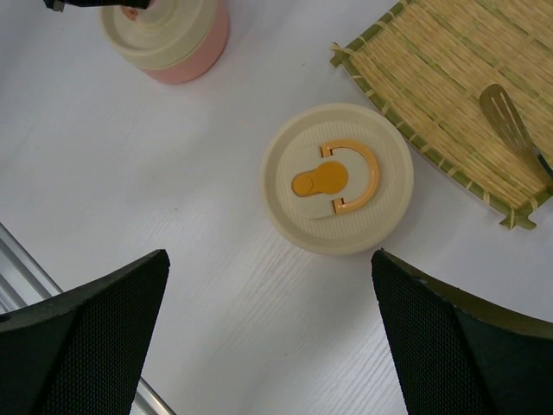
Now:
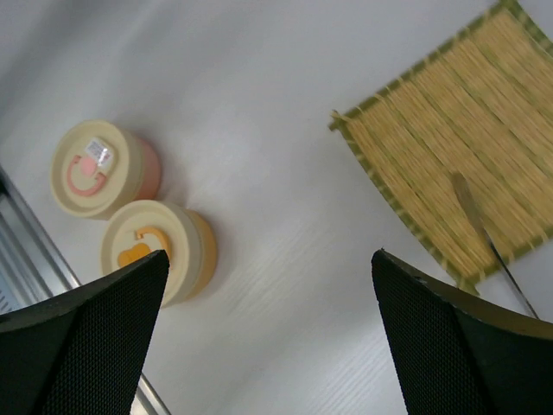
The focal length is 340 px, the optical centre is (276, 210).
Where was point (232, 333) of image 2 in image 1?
[245, 318]
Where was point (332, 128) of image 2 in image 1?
[334, 64]
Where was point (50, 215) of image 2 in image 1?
[14, 216]
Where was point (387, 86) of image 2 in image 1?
[390, 12]
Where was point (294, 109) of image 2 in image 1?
[285, 54]
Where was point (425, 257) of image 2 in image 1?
[460, 196]
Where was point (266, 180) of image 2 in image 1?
[263, 137]
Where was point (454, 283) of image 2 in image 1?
[499, 219]
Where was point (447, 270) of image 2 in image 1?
[490, 203]
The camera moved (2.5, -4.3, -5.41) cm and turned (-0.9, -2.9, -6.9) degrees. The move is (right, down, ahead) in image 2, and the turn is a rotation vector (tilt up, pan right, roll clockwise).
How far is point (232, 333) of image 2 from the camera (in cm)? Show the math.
In image 1: (245, 318)
Lens distortion: small
Corrected for the turn = (245, 318) rotated by (0.9, 2.9, 6.9) degrees = (250, 308)
Parallax in y = 308 − 333 = -25 px
Pixels from centre = 308 − 210 = 98 px
Depth = (focal length × move down − pixels from centre × move ahead) / parallax = (340 × (-4.3) − 98 × (-5.41)) / (-25) = (-1462 − (-530.18)) / (-25) = -931.82 / (-25) = 37.3 cm
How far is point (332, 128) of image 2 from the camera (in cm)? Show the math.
In image 1: (334, 64)
Lens distortion: small
Corrected for the turn = (334, 64) rotated by (0.9, 2.9, 6.9) degrees = (370, 65)
Parallax in y = 65 − 128 = -63 px
Pixels from centre = 65 − 210 = -145 px
Depth = (focal length × move down − pixels from centre × move ahead) / parallax = (340 × (-4.3) − (-145) × (-5.41)) / (-63) = (-1462 − 784.45) / (-63) = -2246.45 / (-63) = 35.7 cm
